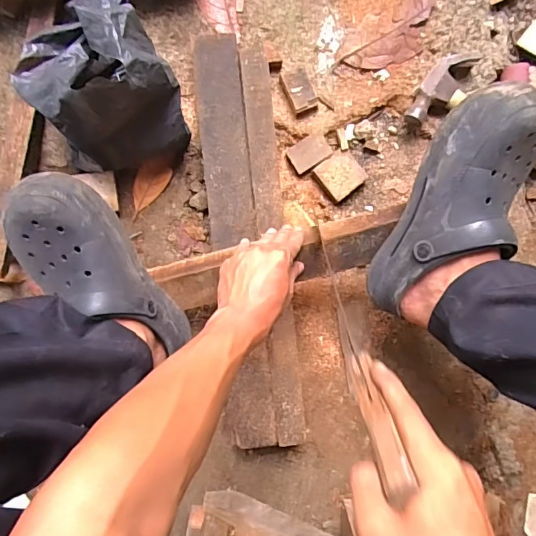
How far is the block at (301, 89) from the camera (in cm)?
64.4
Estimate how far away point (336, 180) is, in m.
0.653
